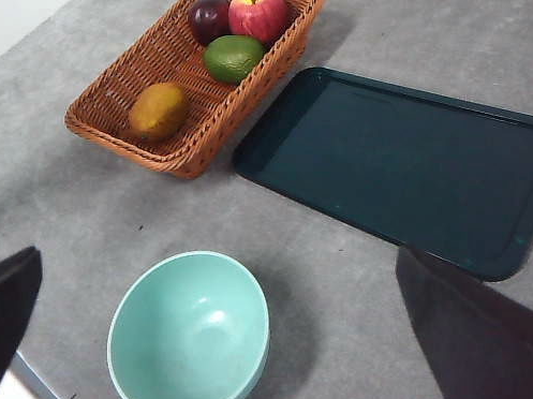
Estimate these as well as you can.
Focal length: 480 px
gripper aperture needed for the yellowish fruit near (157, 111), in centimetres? Just about 5.9 cm.
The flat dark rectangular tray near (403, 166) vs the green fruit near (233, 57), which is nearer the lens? Should be the flat dark rectangular tray.
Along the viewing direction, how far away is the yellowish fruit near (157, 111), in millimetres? About 510 mm from the camera.
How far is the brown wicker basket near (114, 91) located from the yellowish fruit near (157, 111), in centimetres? Estimated: 9.3 cm.
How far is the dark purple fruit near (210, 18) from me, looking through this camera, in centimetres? Looks like 57.4 cm.
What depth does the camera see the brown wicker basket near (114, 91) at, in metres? Close to 0.576 m.
